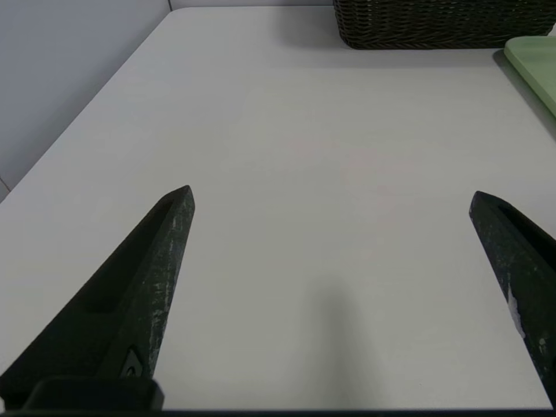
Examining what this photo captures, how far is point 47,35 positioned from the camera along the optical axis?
340 mm

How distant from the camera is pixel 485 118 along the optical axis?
1.023ft

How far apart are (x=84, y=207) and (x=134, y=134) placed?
0.09 meters

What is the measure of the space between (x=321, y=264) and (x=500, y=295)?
98 mm

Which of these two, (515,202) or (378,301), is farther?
(515,202)

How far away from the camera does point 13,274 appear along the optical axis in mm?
227

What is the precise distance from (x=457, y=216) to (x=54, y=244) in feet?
0.84

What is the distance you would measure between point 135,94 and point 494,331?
36.6 centimetres

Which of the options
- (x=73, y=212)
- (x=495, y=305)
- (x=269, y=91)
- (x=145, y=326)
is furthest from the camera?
(x=269, y=91)

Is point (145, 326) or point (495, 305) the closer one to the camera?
point (145, 326)

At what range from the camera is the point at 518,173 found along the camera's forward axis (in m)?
0.26

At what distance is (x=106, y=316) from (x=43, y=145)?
32.7cm

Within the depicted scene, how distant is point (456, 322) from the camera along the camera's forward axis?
0.597ft

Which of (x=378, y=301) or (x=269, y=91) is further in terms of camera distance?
(x=269, y=91)

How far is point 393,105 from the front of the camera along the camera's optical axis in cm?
33.5

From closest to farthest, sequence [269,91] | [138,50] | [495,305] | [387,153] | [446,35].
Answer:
[495,305] < [387,153] < [269,91] < [446,35] < [138,50]

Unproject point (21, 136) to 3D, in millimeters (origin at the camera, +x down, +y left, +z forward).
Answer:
(-59, 208, 315)

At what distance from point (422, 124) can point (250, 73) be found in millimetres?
191

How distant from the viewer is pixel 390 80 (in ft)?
1.22

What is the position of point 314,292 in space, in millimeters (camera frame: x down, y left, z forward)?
(46, -20, 201)

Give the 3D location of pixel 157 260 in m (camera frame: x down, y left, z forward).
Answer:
(0.012, 0.028, 0.090)

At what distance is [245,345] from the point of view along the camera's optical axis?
183mm

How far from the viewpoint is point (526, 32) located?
39.7 cm
